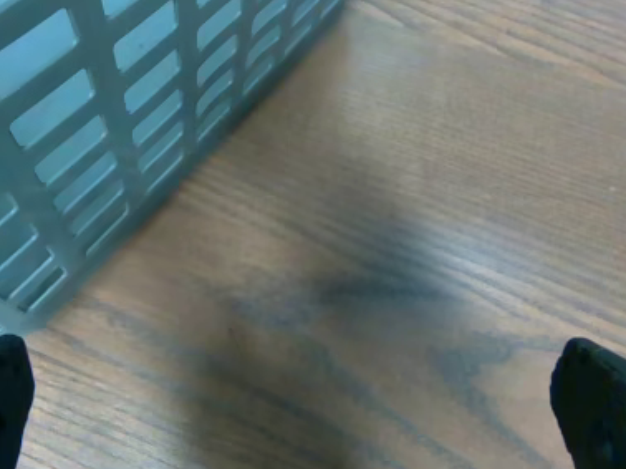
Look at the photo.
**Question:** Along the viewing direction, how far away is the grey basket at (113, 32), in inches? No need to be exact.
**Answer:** 6 inches

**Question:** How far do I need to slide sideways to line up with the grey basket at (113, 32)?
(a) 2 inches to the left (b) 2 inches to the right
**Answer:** (a)

